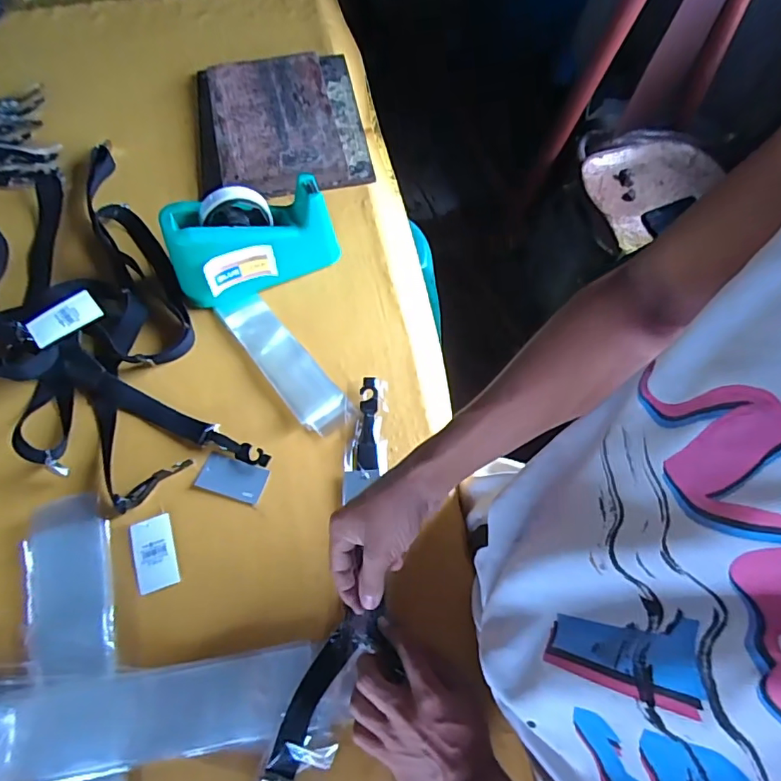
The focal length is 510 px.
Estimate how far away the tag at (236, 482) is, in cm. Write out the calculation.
Opposite edges: (201, 468), (264, 489)
Physical size ≈ 7.3 cm
Size in the image = sqrt((264 - 201)^2 + (489 - 468)^2) = 66 px
Distance from the camera = focal length * physical size / size in the image = 510 * 7.3 / 66 = 56.4 cm
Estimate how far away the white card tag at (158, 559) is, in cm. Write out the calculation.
Opposite edges: (148, 518), (160, 590)
Physical size ≈ 7.5 cm
Size in the image = sqrt((160 - 148)^2 + (590 - 518)^2) = 73 px
Distance from the camera = focal length * physical size / size in the image = 510 * 7.5 / 73 = 52.4 cm
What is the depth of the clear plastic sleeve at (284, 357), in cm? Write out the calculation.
Opposite edges: (230, 301), (336, 428)
Physical size ≈ 20.0 cm
Size in the image = sqrt((336 - 230)^2 + (428 - 301)^2) = 165 px
Distance from the camera = focal length * physical size / size in the image = 510 * 20.0 / 165 = 61.8 cm
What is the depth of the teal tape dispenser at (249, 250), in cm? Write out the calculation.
Opposite edges: (170, 262), (329, 212)
Physical size ≈ 20.6 cm
Size in the image = sqrt((329 - 170)^2 + (262 - 212)^2) = 167 px
Distance from the camera = focal length * physical size / size in the image = 510 * 20.6 / 167 = 62.9 cm
